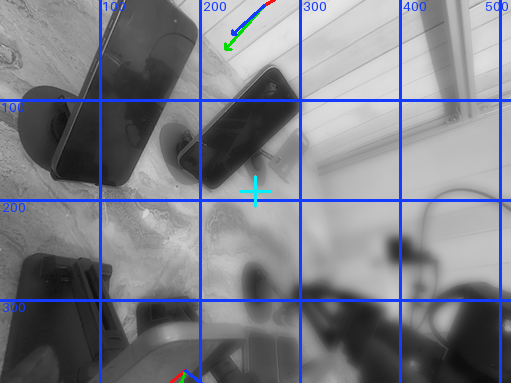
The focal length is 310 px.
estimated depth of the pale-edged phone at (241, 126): 335 mm
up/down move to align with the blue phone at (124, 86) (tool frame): Up: 44 mm
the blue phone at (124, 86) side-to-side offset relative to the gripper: Left: 62 mm
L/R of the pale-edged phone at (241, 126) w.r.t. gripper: Right
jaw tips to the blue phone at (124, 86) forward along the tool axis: 170 mm
